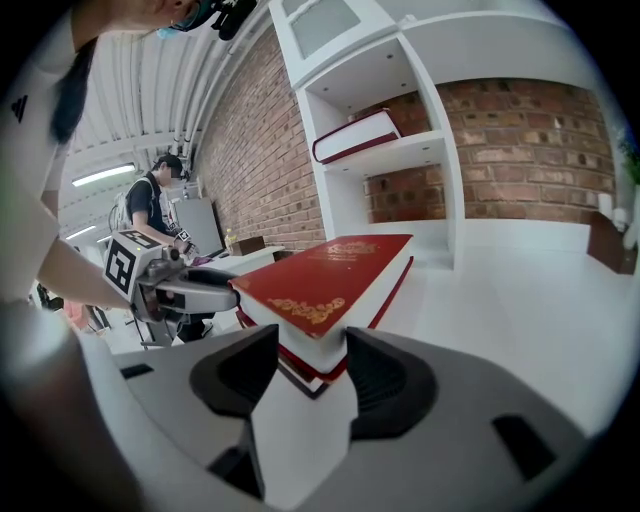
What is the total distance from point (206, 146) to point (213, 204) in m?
0.863

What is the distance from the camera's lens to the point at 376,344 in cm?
6.6

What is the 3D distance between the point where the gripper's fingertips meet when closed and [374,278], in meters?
0.067

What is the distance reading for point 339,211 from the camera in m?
0.379

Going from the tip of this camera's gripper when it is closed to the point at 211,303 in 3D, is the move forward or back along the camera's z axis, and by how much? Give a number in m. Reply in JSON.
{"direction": "forward", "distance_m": 0.048}

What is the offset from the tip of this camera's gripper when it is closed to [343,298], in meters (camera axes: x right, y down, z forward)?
(0.028, -0.022, 0.001)

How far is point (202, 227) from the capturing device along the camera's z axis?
1.714m

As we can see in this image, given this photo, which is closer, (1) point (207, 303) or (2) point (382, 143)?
(1) point (207, 303)

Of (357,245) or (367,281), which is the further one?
(357,245)

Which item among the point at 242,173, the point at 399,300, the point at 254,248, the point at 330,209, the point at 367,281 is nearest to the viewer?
the point at 367,281

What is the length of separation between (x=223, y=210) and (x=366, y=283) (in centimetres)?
207.7

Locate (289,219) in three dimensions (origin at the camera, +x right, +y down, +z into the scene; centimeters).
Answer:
(-16.0, -22.9, 93.3)

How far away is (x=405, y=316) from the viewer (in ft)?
0.540

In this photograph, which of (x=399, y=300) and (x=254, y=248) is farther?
(x=254, y=248)

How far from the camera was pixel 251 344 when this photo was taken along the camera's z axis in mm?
69

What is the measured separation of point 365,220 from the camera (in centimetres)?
50.1

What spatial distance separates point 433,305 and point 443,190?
1.442 ft

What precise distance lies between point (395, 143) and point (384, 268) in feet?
0.775

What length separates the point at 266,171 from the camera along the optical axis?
930mm

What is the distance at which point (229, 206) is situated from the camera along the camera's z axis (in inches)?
60.25

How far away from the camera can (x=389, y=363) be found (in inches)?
2.11

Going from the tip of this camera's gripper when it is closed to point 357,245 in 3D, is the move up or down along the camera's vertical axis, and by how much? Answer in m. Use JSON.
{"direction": "up", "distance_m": 0.070}

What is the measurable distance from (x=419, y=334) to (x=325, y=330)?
119 mm

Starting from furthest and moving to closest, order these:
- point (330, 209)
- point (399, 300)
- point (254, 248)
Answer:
point (254, 248) > point (330, 209) > point (399, 300)

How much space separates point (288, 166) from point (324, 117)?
1.711ft

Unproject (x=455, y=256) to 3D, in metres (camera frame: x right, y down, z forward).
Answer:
(0.243, 0.001, 0.206)

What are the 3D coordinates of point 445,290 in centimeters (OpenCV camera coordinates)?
(19.8, 5.3, 18.5)
